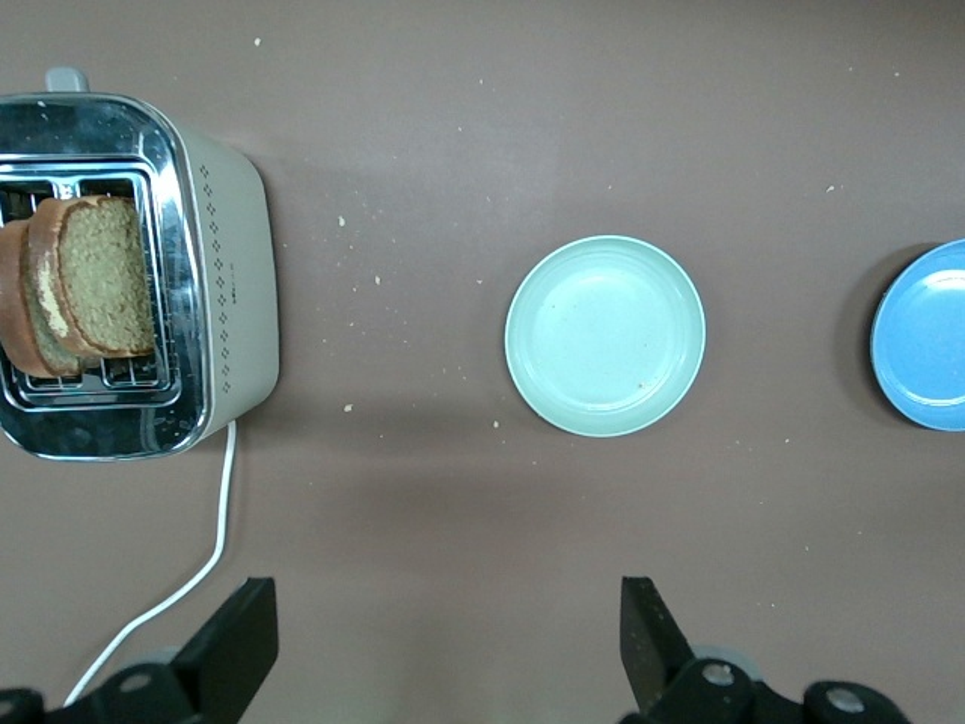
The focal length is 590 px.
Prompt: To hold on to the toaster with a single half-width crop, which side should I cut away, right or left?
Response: Right

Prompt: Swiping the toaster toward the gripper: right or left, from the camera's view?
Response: Right

